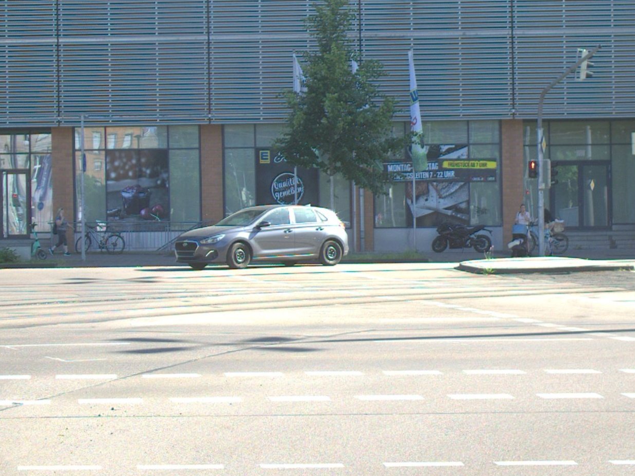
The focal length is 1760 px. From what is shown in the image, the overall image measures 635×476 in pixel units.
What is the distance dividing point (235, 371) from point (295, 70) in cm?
4754

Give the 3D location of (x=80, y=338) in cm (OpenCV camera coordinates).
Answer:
(-255, 107, 1888)

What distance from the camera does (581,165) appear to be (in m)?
64.9

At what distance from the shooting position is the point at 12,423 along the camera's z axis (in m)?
11.9

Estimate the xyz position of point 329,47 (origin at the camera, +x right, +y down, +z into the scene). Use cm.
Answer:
(41, -668, 6228)

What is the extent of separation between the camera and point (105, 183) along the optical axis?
63302mm

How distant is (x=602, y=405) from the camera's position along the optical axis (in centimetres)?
1312

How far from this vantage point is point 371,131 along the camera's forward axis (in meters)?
53.5

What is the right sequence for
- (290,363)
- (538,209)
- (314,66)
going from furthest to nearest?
(314,66) → (538,209) → (290,363)

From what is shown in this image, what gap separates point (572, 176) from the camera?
6494cm

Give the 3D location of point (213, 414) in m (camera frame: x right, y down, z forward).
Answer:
(-0.73, 1.24, 12.45)

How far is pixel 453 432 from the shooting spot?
11670mm

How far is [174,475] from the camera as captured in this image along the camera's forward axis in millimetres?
9924

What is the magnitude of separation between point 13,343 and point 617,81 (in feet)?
153

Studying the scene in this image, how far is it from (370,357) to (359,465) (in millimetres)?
6150

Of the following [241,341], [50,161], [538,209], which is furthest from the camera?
[50,161]

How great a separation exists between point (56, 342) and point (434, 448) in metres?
7.89

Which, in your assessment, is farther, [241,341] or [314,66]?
[314,66]

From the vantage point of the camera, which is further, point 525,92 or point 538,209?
point 525,92

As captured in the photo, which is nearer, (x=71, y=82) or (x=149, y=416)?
(x=149, y=416)

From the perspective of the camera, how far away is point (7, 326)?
20.6m

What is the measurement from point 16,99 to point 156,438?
5254cm

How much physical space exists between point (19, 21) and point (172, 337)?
45369mm
